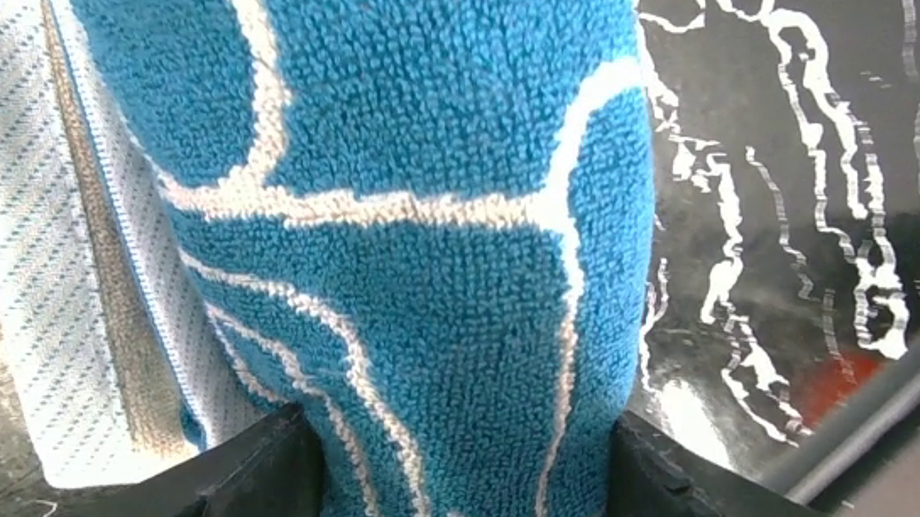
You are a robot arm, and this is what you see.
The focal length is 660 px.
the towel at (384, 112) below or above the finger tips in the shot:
above
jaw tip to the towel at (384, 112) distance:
81 millimetres
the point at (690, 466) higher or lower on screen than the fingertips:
lower
